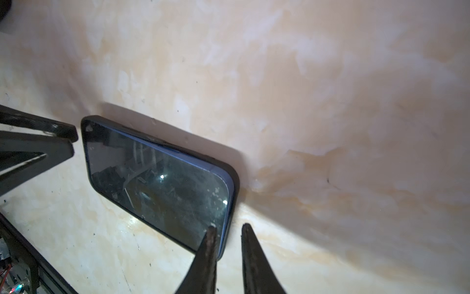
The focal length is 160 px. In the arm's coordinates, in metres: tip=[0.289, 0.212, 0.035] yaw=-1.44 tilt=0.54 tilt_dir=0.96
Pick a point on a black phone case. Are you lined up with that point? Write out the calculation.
Black phone case: at (235, 178)
Going straight down, the gripper lands at: (239, 212)
Gap right in the image ≈ -0.001 m
Gap up in the image ≈ 0.025 m
Image right, in the arm's axes = (cos(yaw), sin(yaw)) = (cos(-1.44), sin(-1.44)) = (0.130, -0.991)
Image up, in the arm's axes = (-sin(yaw), cos(yaw)) = (0.991, 0.130)
Move = gap right · image right + gap up · image up = -0.001 · (0.130, -0.991) + 0.025 · (0.991, 0.130) = (0.025, 0.004) m
New position = tip + move = (0.289, 0.212) + (0.025, 0.004) = (0.314, 0.216) m
Distance to move = √(0.025² + 0.004²) = 0.025 m
Lined up (within 0.02 m)? 0.025 ≥ 0.02, so no
